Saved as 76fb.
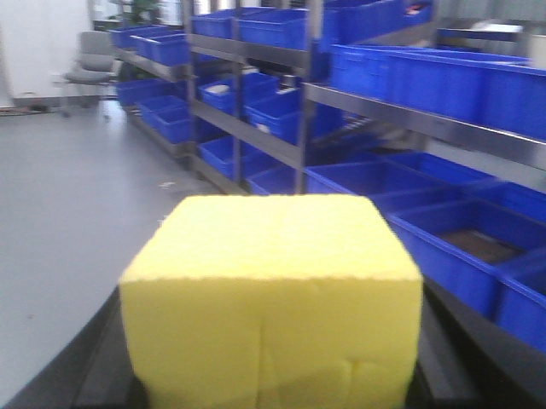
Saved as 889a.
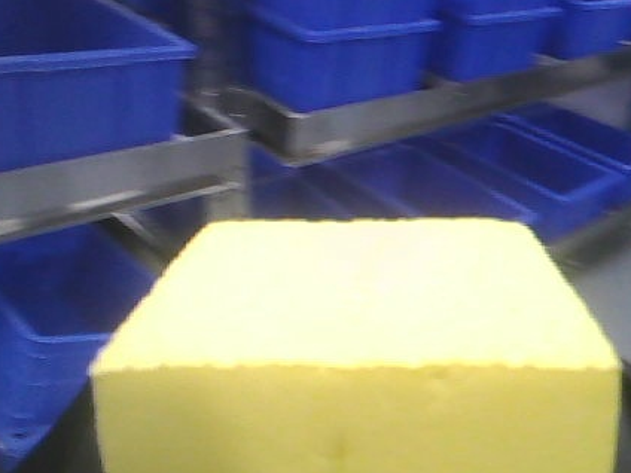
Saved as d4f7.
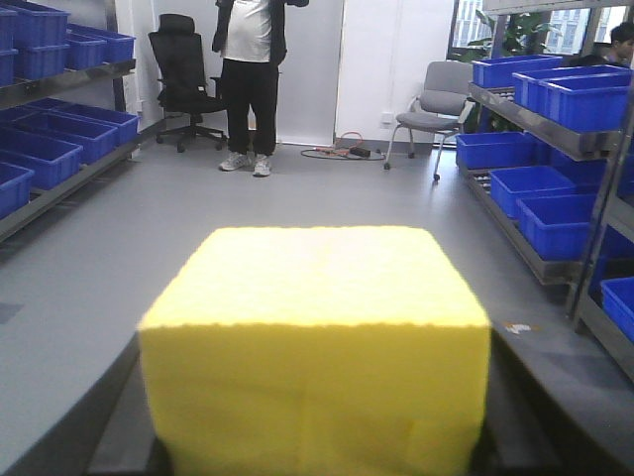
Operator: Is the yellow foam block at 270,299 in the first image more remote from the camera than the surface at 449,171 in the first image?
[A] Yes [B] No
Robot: B
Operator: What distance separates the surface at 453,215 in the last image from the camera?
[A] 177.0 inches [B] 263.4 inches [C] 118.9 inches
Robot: C
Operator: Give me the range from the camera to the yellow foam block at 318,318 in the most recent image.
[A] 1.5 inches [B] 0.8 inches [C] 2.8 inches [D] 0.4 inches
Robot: C
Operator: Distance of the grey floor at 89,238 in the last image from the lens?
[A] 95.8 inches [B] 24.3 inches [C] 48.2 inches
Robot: A
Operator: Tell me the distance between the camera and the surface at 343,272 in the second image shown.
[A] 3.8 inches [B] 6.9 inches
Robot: A
